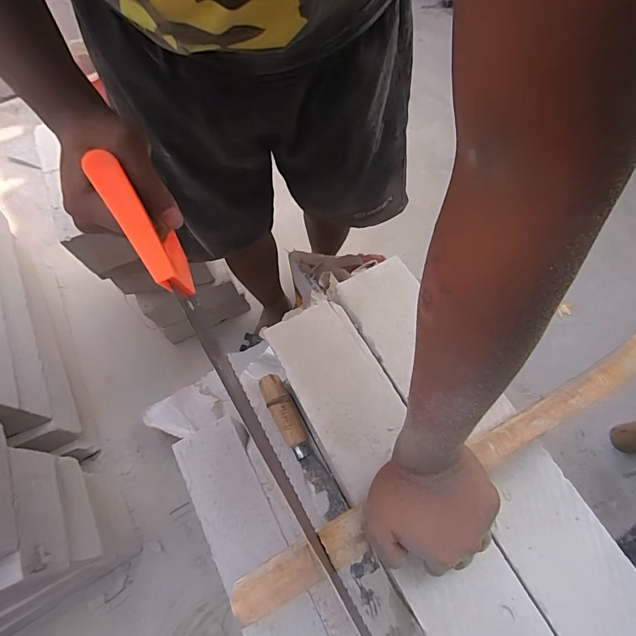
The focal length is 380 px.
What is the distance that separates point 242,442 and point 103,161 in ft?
1.448

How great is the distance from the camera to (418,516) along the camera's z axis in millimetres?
276

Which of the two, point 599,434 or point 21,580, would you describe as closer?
point 21,580

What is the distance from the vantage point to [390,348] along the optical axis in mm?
439

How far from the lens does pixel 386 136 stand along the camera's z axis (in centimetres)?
58.2

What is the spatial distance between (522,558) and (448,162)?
1.369 m

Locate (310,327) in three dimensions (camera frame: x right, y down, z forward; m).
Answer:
(-0.006, 0.013, 0.467)

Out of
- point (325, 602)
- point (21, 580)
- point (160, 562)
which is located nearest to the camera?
point (325, 602)

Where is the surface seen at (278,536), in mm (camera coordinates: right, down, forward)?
(-54, 315, 535)

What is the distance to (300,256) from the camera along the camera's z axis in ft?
2.855

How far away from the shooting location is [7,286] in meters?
0.939

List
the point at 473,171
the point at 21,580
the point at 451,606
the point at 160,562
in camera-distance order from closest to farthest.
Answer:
1. the point at 473,171
2. the point at 451,606
3. the point at 21,580
4. the point at 160,562

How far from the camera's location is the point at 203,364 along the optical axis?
3.644 feet

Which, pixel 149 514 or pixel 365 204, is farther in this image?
pixel 149 514

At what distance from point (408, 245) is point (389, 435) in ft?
3.230

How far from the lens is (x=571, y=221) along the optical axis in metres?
0.156

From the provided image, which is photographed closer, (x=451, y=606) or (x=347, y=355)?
(x=451, y=606)

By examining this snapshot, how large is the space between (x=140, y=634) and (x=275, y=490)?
587 millimetres

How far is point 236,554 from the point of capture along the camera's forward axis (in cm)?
53.0

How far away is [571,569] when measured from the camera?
1.025 ft

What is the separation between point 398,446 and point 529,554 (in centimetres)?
18.1

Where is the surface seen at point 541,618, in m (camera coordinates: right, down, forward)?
(0.199, 0.267, 0.300)

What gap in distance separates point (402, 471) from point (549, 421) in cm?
15.4
